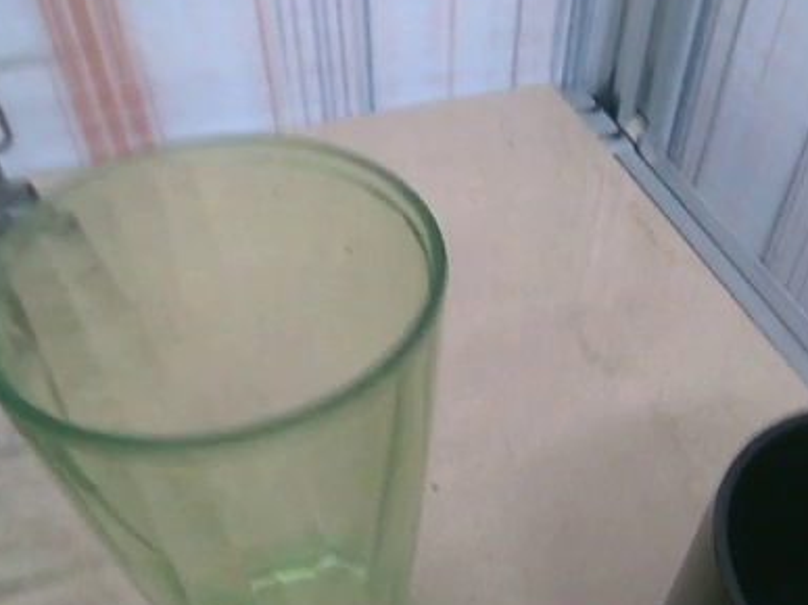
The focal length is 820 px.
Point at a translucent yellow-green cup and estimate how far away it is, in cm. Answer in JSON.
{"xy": [203, 324], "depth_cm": 18.6}
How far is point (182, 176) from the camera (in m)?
0.168
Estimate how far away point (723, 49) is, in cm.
41.5
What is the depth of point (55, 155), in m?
0.432
